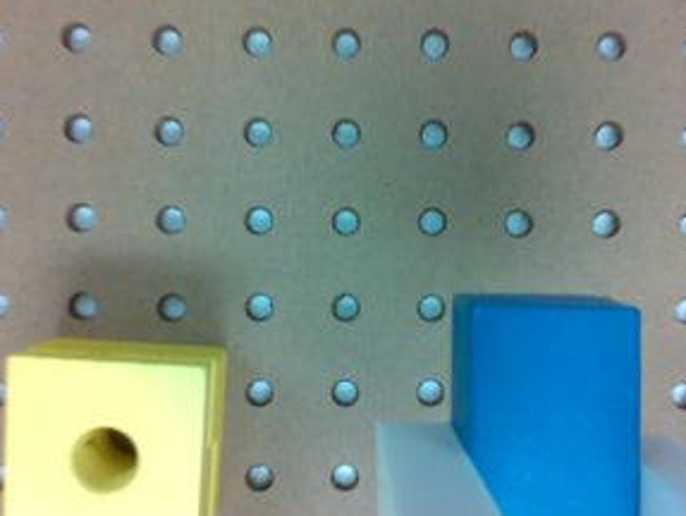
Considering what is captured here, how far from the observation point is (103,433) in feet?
0.67

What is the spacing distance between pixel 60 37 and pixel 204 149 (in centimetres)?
4.9

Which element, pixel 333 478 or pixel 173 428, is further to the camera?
pixel 333 478

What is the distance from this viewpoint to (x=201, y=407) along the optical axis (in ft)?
0.60

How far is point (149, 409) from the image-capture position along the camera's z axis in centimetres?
18.3

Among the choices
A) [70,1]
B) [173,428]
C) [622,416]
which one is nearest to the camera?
[622,416]

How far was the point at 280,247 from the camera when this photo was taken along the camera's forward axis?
0.21m

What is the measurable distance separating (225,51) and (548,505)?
0.15 metres

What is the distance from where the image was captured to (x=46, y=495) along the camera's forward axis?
0.18 meters

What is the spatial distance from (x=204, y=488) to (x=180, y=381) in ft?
0.10

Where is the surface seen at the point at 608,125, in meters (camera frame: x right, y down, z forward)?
(0.075, -0.038, 0.208)

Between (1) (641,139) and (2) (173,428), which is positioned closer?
(2) (173,428)

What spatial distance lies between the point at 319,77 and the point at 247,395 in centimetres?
9.3

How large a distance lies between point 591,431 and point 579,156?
0.11m

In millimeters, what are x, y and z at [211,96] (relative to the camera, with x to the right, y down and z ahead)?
(-37, -45, 206)

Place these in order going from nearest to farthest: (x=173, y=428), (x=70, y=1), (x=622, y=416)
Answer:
(x=622, y=416)
(x=173, y=428)
(x=70, y=1)

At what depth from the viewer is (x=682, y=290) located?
8.29 inches

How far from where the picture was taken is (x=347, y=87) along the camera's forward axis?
0.21 metres

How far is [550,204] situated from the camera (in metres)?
0.21

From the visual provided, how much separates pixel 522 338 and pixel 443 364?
90mm

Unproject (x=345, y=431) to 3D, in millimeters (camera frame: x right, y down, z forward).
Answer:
(1, 50, 213)

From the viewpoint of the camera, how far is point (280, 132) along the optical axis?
20.7cm
